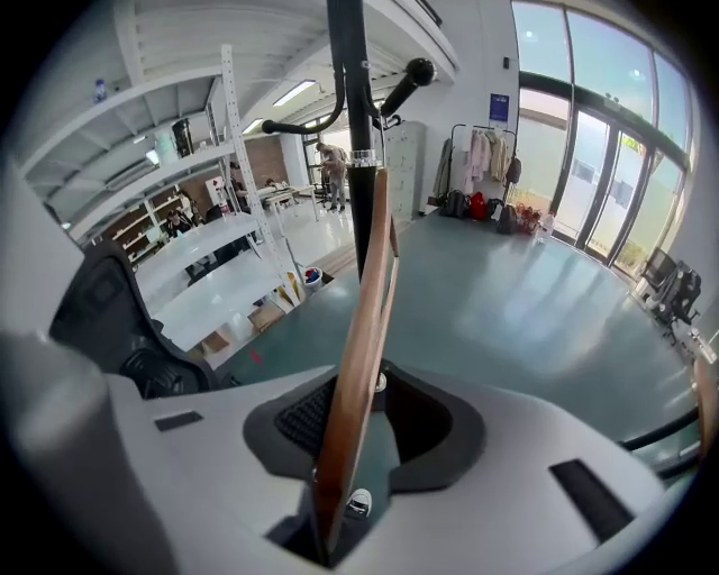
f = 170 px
Prompt: Between the surface at (x=430, y=247) and the surface at (x=449, y=311), how far is it (meters)? Digits only.
Response: 0.98

Prompt: The surface at (x=435, y=228) closer than the surface at (x=449, y=311)?
Response: No

Prompt: How much farther from the viewer is the surface at (x=430, y=247) than the surface at (x=255, y=327) (meters)? Digits only.
Response: 0.70

Prompt: Find the depth of the surface at (x=207, y=249). Measure in meters. Digits only.
Response: 0.76

Prompt: Would you say the surface at (x=337, y=202) or the surface at (x=458, y=197) is farther from the camera?
Response: surface at (x=337, y=202)

Prompt: So how far is the surface at (x=207, y=249) from the surface at (x=337, y=202) (meters)? Digits only.
Response: 3.71

